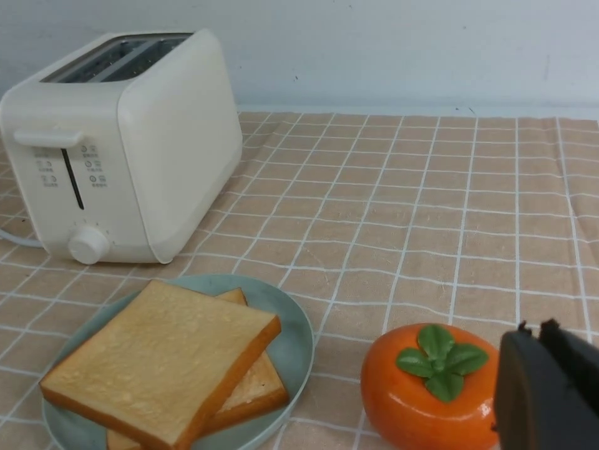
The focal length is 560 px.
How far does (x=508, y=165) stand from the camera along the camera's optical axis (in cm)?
63.6

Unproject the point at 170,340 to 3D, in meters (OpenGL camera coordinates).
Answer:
(-0.090, -0.081, -0.399)

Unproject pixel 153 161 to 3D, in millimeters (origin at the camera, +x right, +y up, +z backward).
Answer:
(-120, 52, -470)

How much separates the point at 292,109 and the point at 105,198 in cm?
43.4

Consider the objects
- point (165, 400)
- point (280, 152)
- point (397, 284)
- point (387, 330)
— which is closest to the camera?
point (165, 400)

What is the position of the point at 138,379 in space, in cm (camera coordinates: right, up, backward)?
(-10.5, -10.1, -37.1)

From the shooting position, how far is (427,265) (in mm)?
498

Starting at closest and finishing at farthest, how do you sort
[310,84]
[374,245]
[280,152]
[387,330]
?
[387,330] < [374,245] < [280,152] < [310,84]

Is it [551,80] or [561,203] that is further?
[551,80]

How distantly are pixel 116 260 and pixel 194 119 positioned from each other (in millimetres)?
151

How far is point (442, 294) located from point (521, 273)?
7.3cm

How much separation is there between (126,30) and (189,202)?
0.482 metres

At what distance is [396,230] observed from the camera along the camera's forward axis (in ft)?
1.806

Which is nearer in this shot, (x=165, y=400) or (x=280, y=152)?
(x=165, y=400)

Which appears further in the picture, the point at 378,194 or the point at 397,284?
the point at 378,194

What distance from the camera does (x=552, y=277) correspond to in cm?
46.6

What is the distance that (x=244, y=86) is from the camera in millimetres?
884

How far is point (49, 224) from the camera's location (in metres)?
0.504

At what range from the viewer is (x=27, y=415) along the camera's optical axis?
404mm

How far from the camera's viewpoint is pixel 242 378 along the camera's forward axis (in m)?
0.383

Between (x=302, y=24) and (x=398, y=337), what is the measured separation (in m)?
0.586

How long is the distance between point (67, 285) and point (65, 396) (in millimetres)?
187

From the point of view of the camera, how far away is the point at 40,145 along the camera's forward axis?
1.459ft
